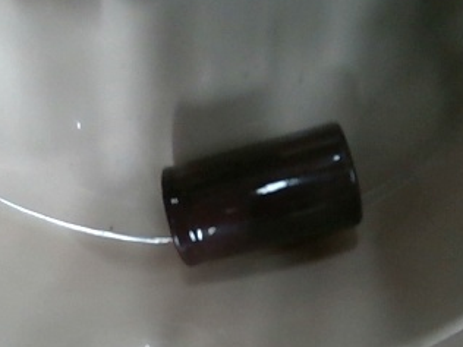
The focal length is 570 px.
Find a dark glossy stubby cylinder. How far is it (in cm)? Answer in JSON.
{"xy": [286, 191], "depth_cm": 16.4}
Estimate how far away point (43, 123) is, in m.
0.174
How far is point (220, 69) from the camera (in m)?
0.166
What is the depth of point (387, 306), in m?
0.146
